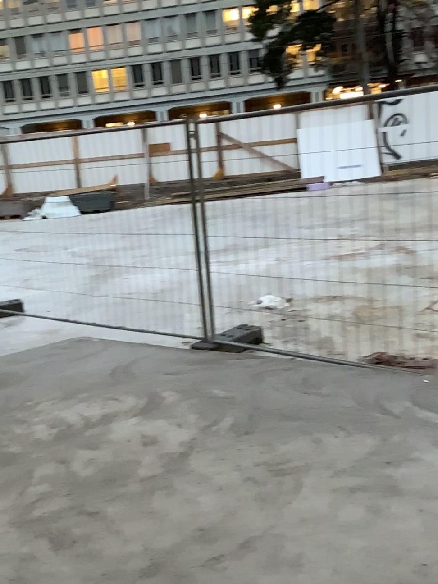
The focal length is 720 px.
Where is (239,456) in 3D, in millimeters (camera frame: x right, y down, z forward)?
(102, 822, 3564)

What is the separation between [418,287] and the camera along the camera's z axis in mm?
4591

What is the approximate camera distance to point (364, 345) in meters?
4.97

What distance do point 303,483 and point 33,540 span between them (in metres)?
1.18

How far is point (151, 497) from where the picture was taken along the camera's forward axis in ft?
10.5

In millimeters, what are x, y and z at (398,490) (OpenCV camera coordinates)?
(746, 829, 3013)

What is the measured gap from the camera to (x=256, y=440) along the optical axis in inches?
149

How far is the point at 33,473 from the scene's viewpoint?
3.61 metres

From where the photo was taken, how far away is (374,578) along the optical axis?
2.37 m

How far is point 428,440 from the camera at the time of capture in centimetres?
353

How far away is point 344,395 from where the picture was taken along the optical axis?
435 centimetres

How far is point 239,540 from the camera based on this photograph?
2.72 metres

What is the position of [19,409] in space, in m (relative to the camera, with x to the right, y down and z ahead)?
(-1.33, 0.79, 4.72)
